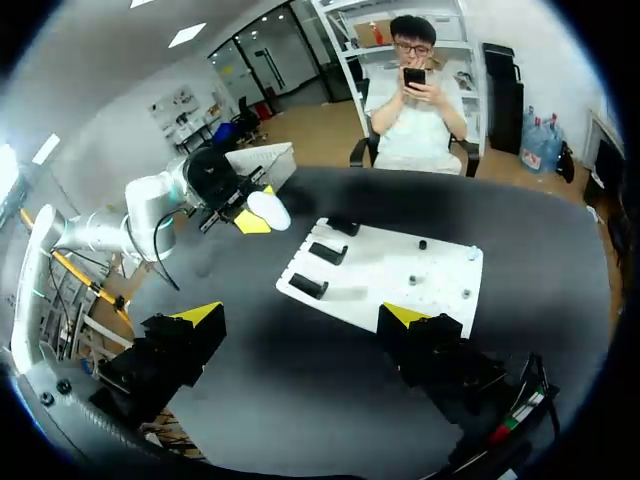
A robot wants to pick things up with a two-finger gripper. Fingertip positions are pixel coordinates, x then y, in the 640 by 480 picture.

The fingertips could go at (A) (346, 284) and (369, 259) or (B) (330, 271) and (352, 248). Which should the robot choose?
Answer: B

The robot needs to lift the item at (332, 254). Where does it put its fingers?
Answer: [[325, 269], [336, 247]]

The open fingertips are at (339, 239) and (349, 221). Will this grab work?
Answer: Yes

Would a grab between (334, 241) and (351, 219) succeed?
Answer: Yes

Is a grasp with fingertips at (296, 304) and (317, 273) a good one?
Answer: Yes

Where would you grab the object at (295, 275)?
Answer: [[305, 303], [320, 280]]

